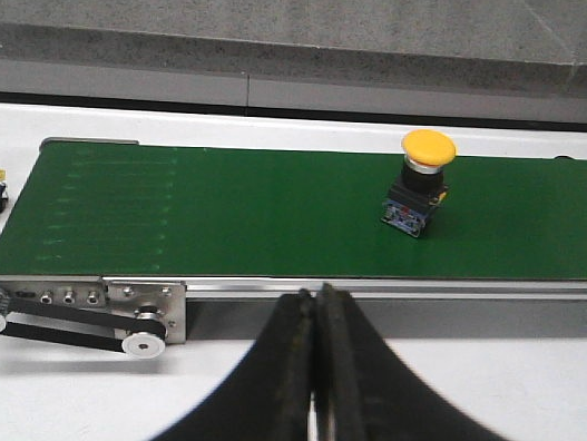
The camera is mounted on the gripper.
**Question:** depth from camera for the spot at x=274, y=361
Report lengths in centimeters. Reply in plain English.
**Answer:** The distance from the camera to the spot at x=274, y=361 is 8.8 centimeters.

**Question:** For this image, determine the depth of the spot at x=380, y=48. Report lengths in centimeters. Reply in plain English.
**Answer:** The spot at x=380, y=48 is at a depth of 59.2 centimeters.

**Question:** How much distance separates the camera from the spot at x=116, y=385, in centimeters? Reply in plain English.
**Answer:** From the lens, the spot at x=116, y=385 is about 38.5 centimeters away.

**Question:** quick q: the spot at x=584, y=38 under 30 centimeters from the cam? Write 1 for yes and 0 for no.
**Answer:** 0

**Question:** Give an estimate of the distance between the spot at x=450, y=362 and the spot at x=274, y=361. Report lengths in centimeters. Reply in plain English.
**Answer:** The actual distance between the spot at x=450, y=362 and the spot at x=274, y=361 is close to 36.6 centimeters.

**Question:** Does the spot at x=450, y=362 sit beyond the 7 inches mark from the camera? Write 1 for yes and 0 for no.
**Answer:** 1

